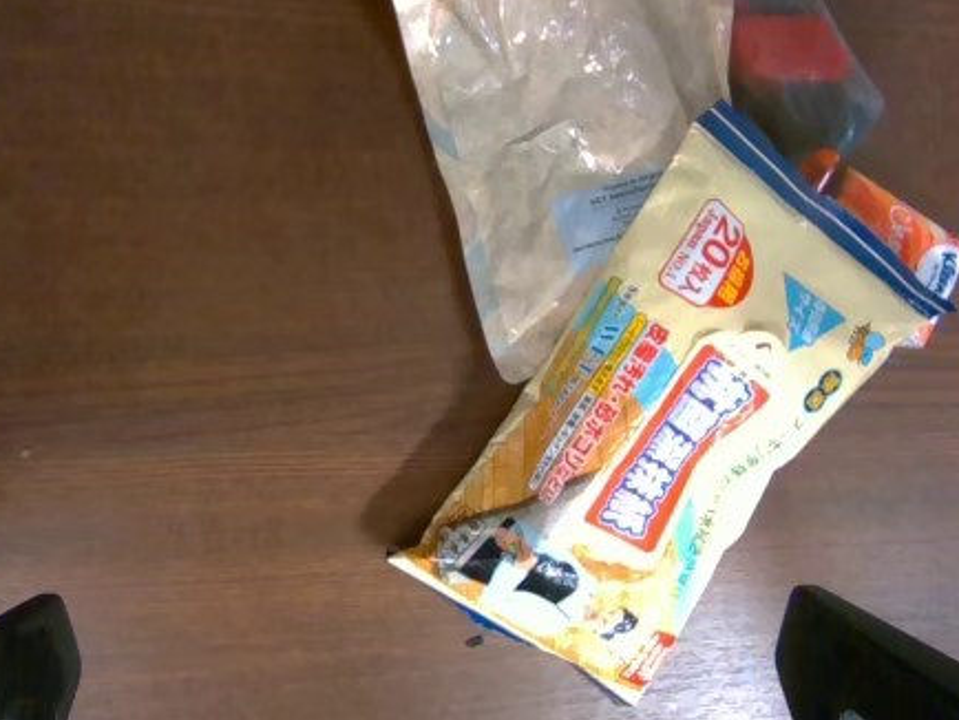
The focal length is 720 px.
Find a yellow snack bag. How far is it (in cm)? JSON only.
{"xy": [752, 308], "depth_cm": 27.6}
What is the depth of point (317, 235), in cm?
30.0
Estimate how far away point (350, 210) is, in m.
0.301
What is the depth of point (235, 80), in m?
0.290
